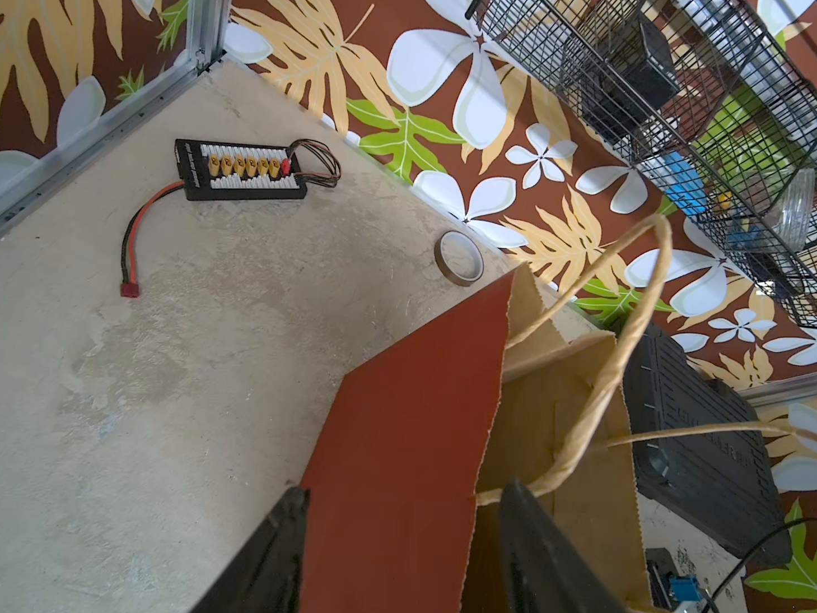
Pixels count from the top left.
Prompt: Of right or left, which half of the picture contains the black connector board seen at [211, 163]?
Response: left

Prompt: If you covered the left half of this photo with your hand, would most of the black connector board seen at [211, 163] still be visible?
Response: no

